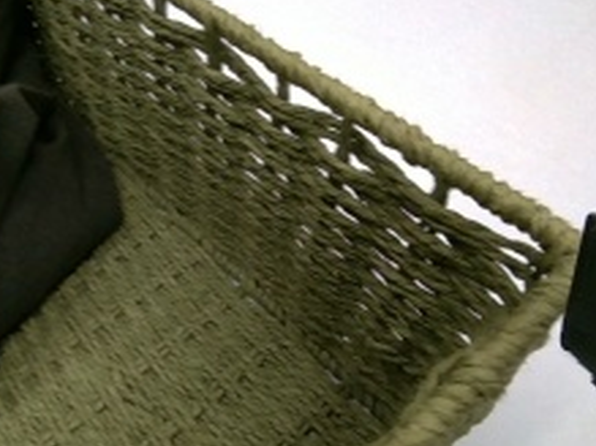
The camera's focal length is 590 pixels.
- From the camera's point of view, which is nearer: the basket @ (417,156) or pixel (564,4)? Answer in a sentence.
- The basket @ (417,156) is nearer.
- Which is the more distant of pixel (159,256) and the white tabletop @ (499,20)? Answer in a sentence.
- The farther one is the white tabletop @ (499,20).
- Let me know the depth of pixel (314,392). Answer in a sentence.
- That's 20.6 cm.
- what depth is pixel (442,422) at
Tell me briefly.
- About 9.1 cm from the camera.
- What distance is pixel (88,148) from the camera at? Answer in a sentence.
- The camera is 25.2 cm from pixel (88,148).
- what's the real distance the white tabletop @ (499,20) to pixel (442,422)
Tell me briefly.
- Looks like 32.7 cm.
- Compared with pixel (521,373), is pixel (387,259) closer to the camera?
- Yes
